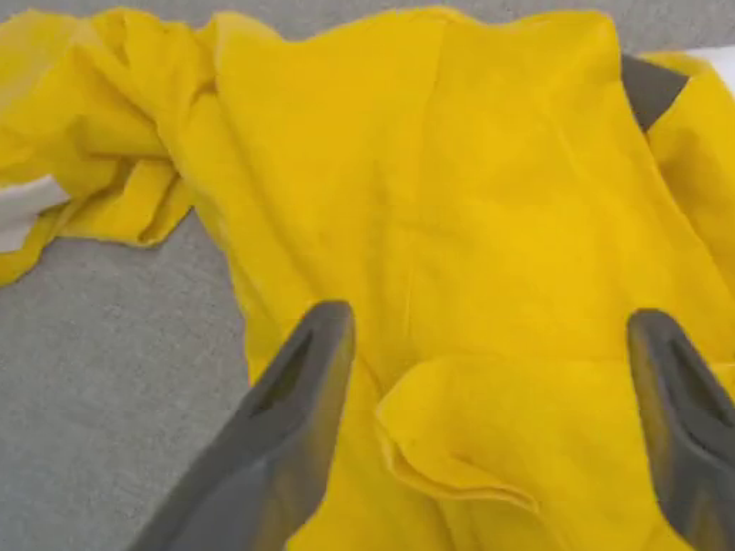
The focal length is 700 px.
proximity winner the spot at pixel (389,415) vs the spot at pixel (311,111) ... The spot at pixel (389,415).
farther item, the spot at pixel (120,184) vs the spot at pixel (375,503) ... The spot at pixel (120,184).
closer to viewer the spot at pixel (164,434) vs the spot at pixel (730,116) ... The spot at pixel (730,116).
the spot at pixel (455,254) range from camera ... 0.171m.
d(the spot at pixel (120,184), the spot at pixel (375,503)) ... 0.140m.
